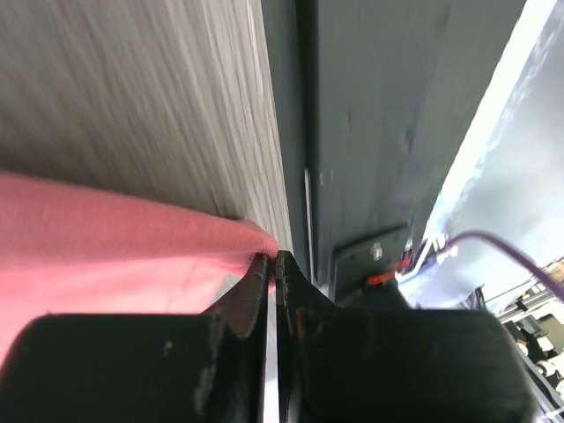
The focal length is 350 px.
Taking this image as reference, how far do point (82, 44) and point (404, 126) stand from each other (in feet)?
0.506

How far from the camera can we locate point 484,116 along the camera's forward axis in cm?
21.6

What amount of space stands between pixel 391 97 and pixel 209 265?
0.131m

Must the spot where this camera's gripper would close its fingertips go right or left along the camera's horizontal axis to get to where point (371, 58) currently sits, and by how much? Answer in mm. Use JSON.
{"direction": "right", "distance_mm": 41}

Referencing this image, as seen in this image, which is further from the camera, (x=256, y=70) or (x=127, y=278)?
(x=127, y=278)

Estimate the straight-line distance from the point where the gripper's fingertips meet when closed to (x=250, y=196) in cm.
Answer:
5.0

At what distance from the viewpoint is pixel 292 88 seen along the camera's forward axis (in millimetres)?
146

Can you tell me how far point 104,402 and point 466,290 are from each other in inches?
25.44

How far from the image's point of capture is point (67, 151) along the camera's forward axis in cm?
12.7

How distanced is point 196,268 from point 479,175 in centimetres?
23.0

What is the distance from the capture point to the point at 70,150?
127 mm

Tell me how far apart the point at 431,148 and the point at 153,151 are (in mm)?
166

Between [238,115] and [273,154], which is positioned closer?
[238,115]

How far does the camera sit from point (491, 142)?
24.4 centimetres

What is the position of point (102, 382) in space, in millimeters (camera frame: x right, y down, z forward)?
(-16, 15, 30)

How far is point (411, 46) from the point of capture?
150 millimetres

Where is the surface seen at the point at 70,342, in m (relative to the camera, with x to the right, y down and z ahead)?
(-0.020, 0.012, 0.032)

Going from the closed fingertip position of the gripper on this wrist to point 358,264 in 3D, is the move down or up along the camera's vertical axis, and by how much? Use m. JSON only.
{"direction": "down", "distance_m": 0.028}

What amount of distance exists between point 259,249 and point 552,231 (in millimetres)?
546

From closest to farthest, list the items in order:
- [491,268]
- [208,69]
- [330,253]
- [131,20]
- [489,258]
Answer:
[131,20] < [208,69] < [330,253] < [489,258] < [491,268]

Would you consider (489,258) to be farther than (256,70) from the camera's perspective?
Yes

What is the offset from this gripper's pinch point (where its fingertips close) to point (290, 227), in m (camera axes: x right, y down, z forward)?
(0.008, -0.009, 0.079)

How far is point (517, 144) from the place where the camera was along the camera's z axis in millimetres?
265

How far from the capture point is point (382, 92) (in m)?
0.165

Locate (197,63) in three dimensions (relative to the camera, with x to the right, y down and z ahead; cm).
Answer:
(-3.0, -5.3, 12.3)

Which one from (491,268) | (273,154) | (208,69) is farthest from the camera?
(491,268)

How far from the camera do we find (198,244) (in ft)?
0.479
